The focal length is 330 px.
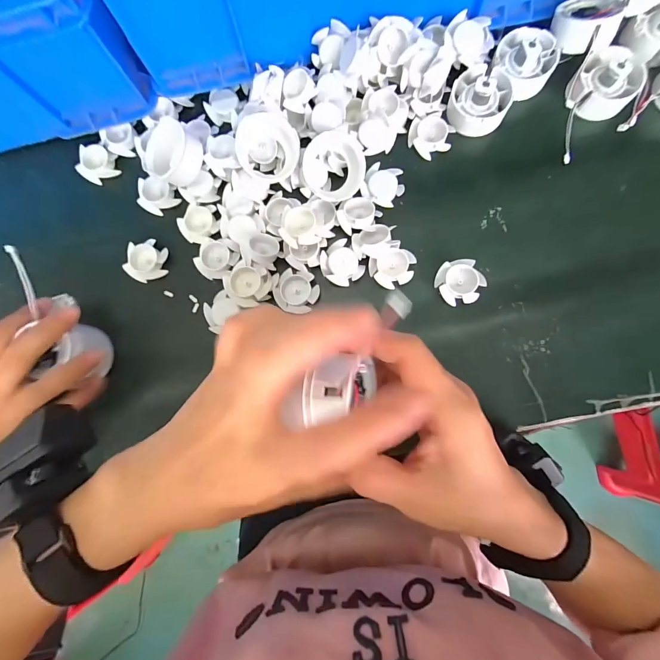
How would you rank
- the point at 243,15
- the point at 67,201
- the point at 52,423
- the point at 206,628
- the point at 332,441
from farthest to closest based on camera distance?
the point at 67,201, the point at 243,15, the point at 206,628, the point at 52,423, the point at 332,441

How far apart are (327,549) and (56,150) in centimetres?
51.6

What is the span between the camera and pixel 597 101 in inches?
12.09

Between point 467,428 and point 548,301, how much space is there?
206 mm

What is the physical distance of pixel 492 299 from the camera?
30.1cm

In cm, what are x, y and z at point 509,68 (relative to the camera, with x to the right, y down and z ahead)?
(16.9, -24.7, 31.5)

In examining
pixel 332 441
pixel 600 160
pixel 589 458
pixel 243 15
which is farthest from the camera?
pixel 589 458

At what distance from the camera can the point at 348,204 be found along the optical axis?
307 millimetres

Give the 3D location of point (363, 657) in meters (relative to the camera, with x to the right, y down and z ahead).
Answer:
(0.018, 0.181, 0.184)

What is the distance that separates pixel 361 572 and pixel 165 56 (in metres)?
0.472

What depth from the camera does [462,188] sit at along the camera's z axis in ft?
1.058

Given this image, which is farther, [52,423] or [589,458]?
[589,458]

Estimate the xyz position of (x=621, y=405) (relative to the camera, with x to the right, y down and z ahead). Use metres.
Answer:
(0.246, 0.064, 0.281)

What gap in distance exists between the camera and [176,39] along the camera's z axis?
287mm

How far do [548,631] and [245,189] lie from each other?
409 millimetres

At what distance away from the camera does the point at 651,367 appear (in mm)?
280

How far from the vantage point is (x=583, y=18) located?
291mm

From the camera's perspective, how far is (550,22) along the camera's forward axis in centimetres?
31.2

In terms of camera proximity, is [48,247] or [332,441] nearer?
[332,441]

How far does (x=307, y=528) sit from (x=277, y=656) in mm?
208

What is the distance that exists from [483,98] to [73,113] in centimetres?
39.5

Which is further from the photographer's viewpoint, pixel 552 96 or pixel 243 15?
pixel 552 96

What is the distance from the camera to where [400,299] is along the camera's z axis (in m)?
0.313
